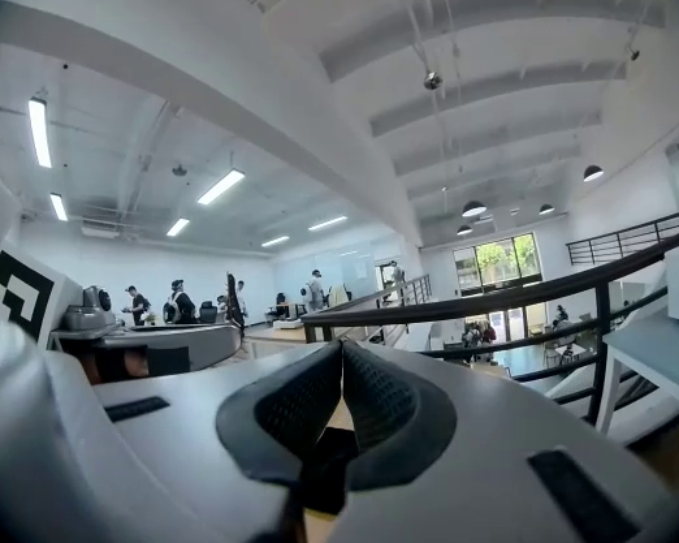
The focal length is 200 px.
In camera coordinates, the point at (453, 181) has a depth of 4.8 meters.
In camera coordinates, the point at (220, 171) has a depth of 3.6 meters.
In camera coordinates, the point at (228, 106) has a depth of 0.8 meters.
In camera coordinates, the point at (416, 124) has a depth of 3.0 meters.
